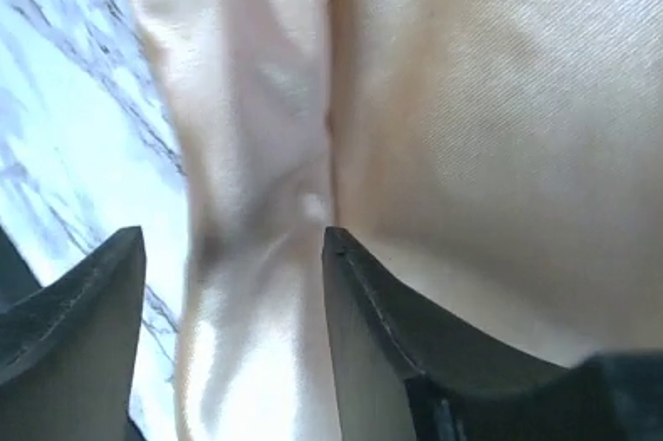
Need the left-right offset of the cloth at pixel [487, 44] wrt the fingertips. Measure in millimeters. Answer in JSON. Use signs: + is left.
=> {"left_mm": -48}
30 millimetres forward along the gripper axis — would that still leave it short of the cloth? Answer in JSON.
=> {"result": false}
